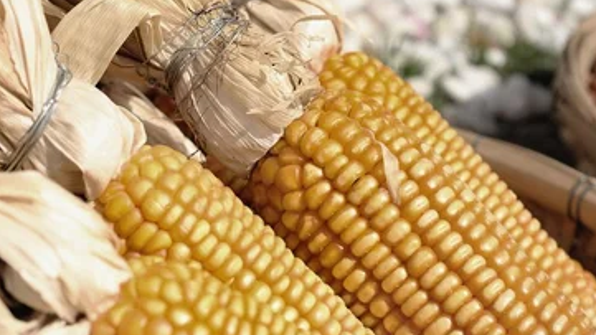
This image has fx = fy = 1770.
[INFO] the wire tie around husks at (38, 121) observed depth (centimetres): 59
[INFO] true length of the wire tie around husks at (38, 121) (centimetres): 4
